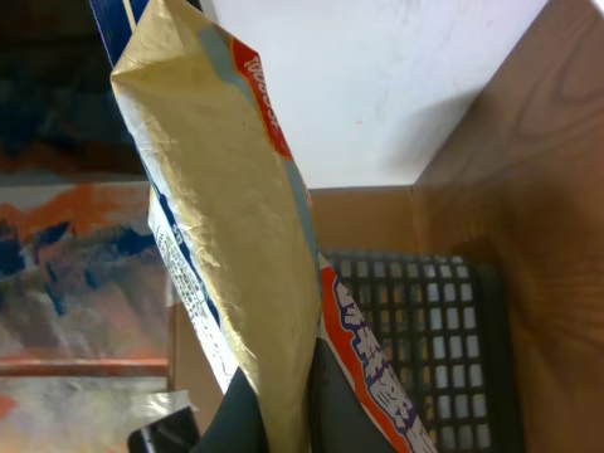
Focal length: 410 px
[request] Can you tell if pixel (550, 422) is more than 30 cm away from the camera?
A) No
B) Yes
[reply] B
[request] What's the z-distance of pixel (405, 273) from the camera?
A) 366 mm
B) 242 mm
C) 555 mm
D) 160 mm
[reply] C
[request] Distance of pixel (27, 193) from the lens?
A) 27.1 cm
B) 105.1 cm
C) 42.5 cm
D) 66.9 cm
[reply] B
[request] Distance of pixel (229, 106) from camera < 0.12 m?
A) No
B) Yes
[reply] B
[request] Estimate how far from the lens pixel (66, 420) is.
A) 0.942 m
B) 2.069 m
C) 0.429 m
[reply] A
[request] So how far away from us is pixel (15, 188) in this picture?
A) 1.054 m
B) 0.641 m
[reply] A
